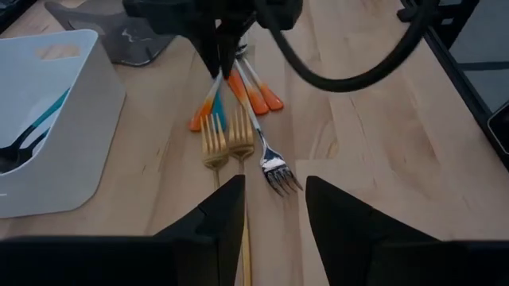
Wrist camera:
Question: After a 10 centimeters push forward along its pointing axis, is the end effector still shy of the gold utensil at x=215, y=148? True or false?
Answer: True.

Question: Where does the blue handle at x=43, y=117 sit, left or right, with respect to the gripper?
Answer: Left.

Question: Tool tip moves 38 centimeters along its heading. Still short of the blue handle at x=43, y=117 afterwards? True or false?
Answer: False.

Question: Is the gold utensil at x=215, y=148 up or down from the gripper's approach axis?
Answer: Down.

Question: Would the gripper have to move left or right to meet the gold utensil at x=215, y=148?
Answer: Left.

